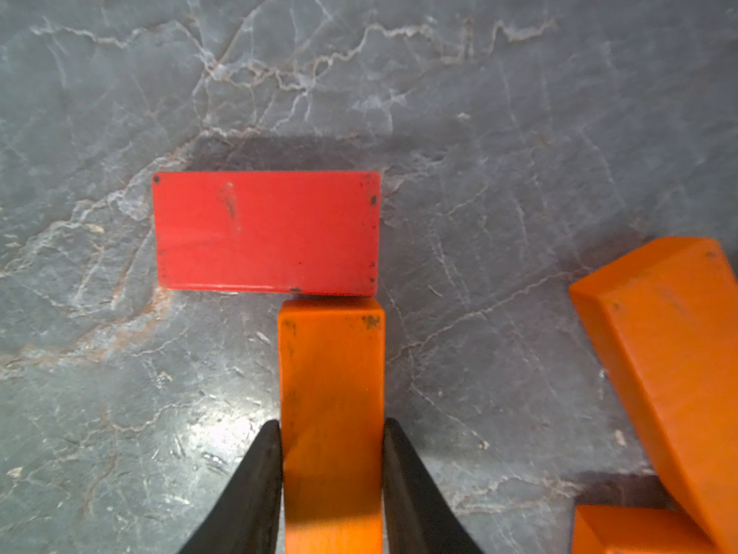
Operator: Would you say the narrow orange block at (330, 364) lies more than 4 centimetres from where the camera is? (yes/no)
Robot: yes
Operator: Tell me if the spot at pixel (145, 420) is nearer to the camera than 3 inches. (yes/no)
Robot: no
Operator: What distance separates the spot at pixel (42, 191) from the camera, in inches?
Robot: roughly 3.6 inches
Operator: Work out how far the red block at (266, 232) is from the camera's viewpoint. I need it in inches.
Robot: roughly 3.2 inches
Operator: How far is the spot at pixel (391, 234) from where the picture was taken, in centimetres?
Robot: roughly 9.7 centimetres
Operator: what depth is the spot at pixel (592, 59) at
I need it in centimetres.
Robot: roughly 9.3 centimetres
